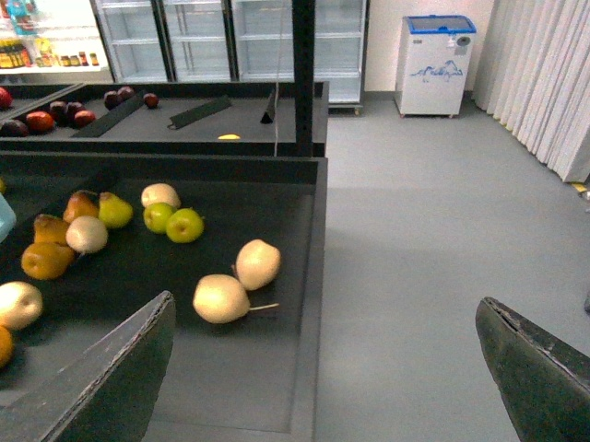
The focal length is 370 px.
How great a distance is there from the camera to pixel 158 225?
0.815m

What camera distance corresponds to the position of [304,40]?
88.7 centimetres

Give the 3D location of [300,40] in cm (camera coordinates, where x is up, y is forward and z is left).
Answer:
(45.0, 88.9, -1.2)

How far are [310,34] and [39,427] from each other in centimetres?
96.4

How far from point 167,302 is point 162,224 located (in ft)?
2.520

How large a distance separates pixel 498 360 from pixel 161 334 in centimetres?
8.3

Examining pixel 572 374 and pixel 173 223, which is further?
pixel 173 223

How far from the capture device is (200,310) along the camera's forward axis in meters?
0.599

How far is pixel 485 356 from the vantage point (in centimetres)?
9.6

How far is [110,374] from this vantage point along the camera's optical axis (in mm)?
70

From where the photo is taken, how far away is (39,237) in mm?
763

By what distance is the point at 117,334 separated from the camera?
0.079 meters

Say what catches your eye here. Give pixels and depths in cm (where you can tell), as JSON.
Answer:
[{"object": "black post", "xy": [304, 74], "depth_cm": 93.0}, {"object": "small bright-yellow fruit", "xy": [230, 136]}]

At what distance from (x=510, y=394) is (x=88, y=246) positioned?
0.826m

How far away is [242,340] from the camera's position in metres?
0.591

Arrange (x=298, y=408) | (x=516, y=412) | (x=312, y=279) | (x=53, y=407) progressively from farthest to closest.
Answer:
(x=312, y=279), (x=298, y=408), (x=516, y=412), (x=53, y=407)

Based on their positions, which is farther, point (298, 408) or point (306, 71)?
point (306, 71)

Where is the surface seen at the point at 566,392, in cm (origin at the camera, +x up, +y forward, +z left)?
(-3.2, 7.1, -5.3)
